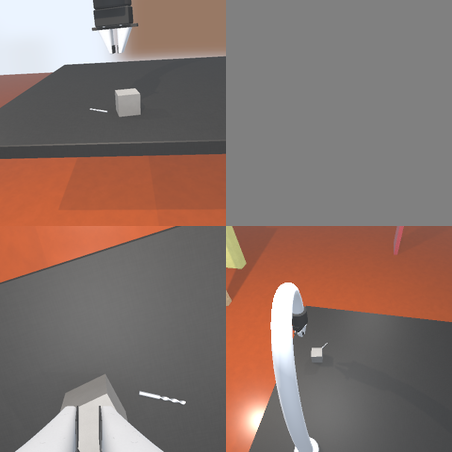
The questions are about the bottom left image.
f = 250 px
How far must the end effector move forward until its tips are level with the block in centimeters?
Answer:
9.9
how far till the fingertips are even with the drill bit
Give it in centimeters.
Answer:
14.4
sideways move needed to align with the drill bit in centimeters? Count right as positive.
Answer:
8.0
Is the gripper lined up with the block to within 2cm?
Answer:
no
